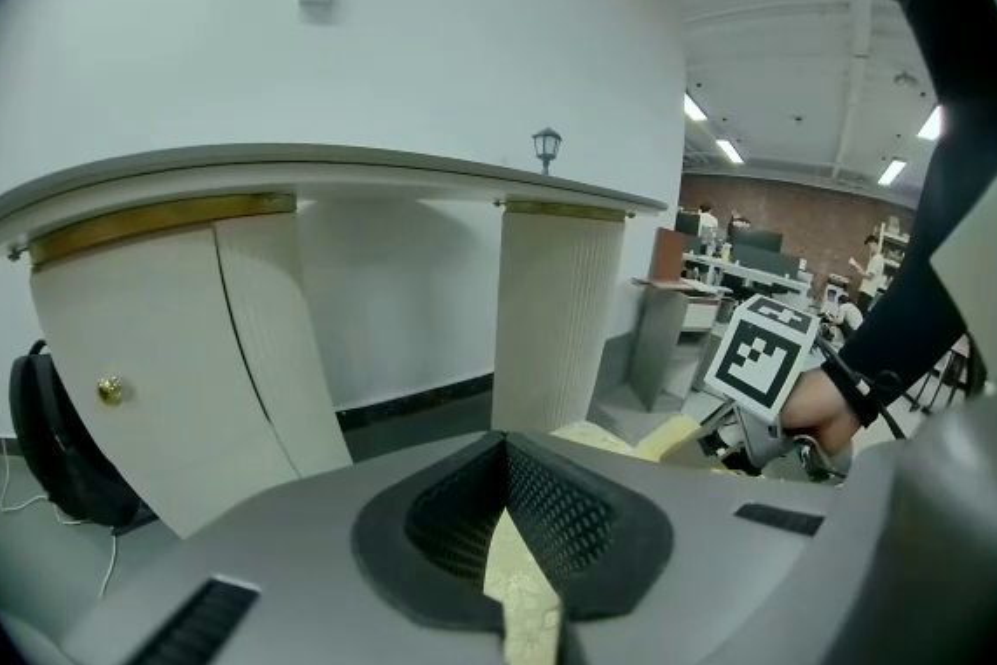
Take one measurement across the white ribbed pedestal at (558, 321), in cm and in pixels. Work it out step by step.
Real size ≈ 24.7 cm
Edge pixels: (499, 318), (607, 324)
Size in pixels = √((607 - 499)² + (324 - 318)²) = 108 px
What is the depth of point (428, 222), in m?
0.736
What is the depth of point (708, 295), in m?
1.147
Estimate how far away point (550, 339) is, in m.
0.550
